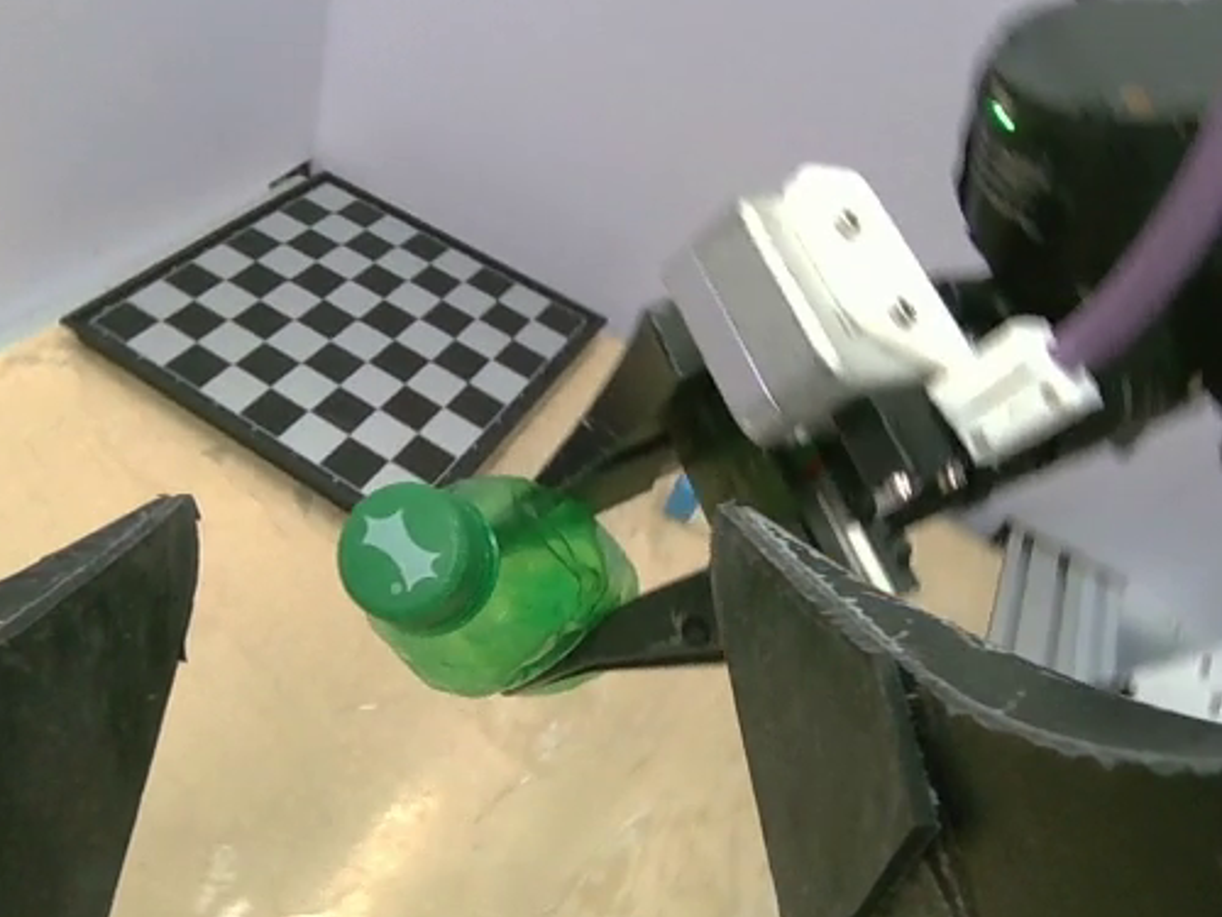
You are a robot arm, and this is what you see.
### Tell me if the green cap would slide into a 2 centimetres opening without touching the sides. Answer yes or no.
No

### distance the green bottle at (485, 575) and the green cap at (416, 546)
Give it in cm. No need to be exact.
2 centimetres

